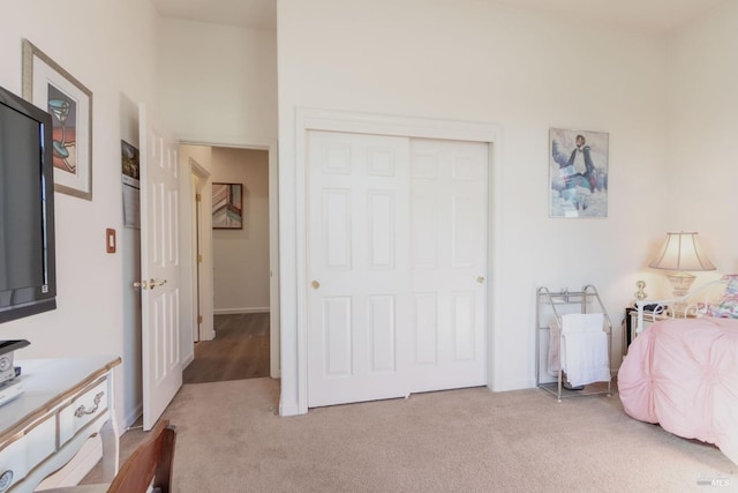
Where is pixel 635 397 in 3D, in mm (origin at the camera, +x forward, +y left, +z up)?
(2355, -1800, -1019)

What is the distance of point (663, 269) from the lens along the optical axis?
3064 millimetres

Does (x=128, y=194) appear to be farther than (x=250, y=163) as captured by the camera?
No

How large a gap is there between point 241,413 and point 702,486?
2.69 m

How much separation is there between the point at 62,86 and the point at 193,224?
2407 mm

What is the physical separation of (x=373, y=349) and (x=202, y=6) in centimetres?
309

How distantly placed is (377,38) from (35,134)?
224cm

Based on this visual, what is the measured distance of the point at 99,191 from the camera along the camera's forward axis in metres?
2.05

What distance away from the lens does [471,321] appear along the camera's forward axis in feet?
9.66

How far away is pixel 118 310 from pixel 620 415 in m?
3.50

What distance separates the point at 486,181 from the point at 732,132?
199cm

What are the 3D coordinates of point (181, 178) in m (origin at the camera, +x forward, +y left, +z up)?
(3.52, 1.89, 0.68)

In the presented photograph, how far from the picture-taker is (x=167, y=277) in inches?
106

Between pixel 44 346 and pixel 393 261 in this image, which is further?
pixel 393 261

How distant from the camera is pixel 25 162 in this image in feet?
3.50

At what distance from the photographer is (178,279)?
9.82 feet

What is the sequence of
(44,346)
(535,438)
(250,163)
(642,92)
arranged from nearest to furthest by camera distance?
(44,346)
(535,438)
(642,92)
(250,163)

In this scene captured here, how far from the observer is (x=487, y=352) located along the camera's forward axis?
9.77 feet

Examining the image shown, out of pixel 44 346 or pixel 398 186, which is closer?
pixel 44 346

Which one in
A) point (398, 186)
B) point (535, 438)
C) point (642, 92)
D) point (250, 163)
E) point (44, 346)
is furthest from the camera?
point (250, 163)

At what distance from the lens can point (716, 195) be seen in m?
2.94

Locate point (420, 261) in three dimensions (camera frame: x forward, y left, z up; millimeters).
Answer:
(2844, -418, -122)

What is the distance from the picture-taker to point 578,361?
8.81 feet
